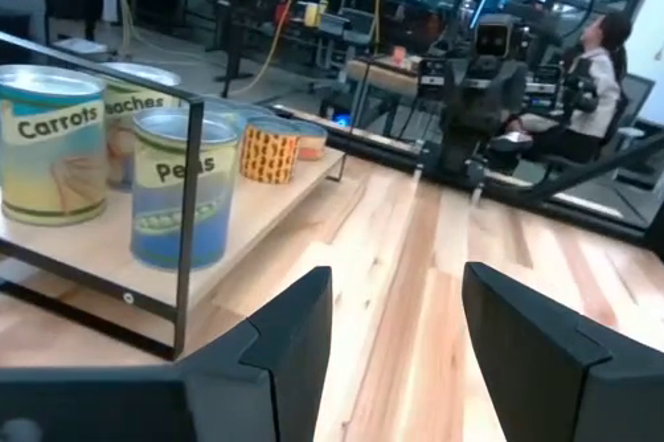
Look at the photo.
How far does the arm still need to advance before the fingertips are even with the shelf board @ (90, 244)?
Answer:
roughly 181 mm
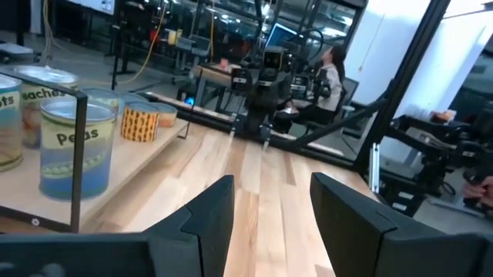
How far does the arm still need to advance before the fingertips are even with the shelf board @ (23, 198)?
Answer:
roughly 123 mm
